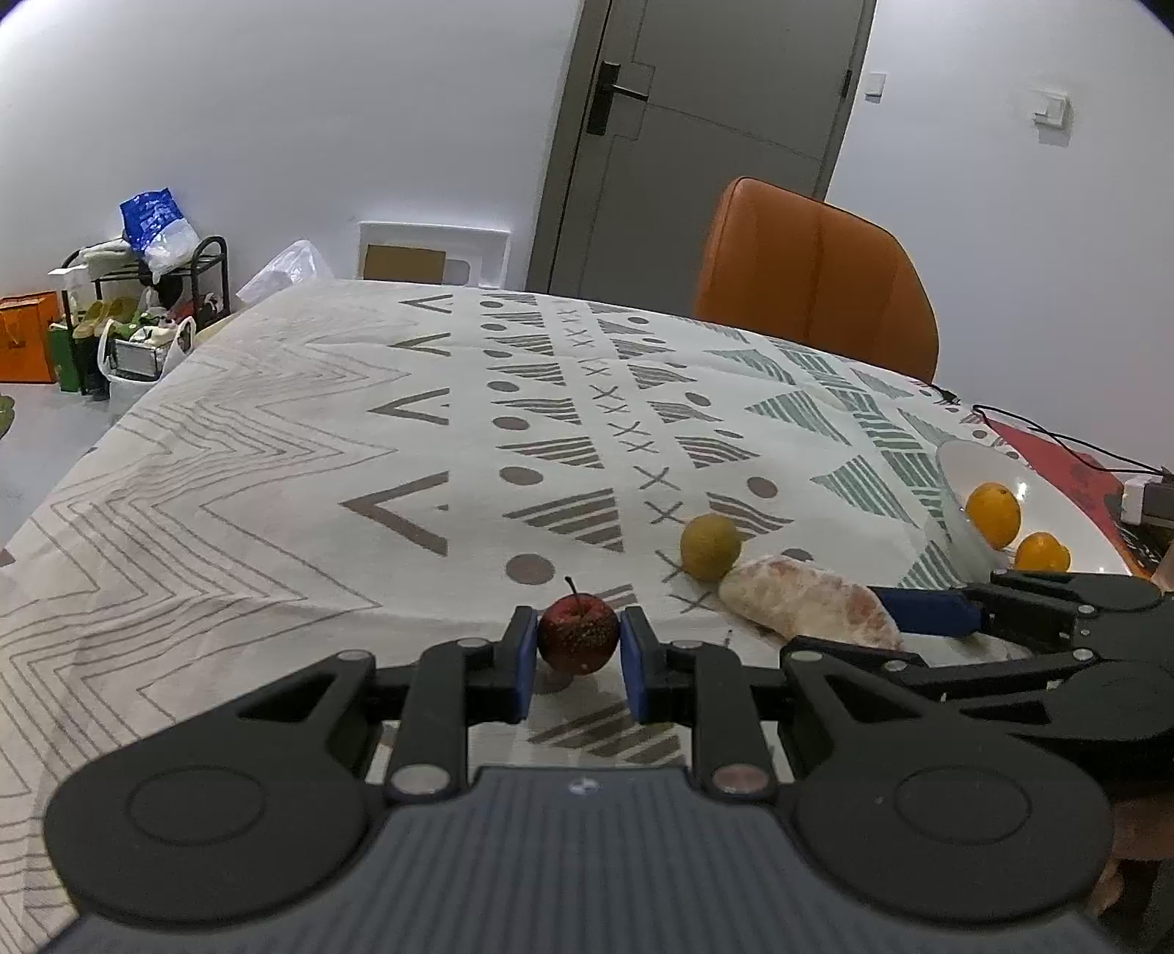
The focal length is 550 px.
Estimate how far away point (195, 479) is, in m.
0.198
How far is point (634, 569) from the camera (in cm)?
22.0
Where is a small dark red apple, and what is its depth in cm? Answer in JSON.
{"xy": [578, 635], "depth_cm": 14.2}
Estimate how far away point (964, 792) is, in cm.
4.7
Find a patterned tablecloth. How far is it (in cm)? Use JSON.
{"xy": [294, 478], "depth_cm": 21.2}
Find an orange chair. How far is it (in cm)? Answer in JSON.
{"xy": [815, 279], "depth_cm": 75.8}
